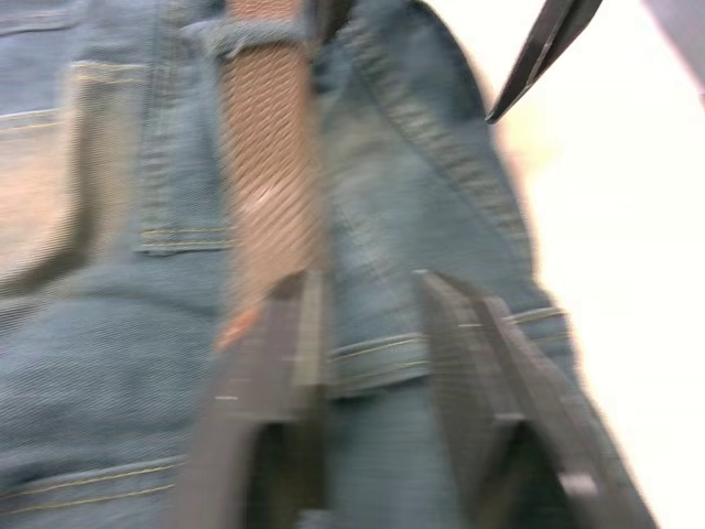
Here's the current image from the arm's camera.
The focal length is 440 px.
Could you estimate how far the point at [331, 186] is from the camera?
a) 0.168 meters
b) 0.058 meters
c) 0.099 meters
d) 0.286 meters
a) 0.168 meters
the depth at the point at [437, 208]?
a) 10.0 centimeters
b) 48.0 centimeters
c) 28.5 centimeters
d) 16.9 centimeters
d) 16.9 centimeters
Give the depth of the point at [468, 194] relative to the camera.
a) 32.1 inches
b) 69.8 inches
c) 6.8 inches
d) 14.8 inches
c) 6.8 inches
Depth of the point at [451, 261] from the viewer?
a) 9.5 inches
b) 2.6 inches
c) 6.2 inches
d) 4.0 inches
c) 6.2 inches
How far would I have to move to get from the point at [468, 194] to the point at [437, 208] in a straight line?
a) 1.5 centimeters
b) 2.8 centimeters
a) 1.5 centimeters
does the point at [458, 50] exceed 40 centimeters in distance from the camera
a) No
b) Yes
a) No
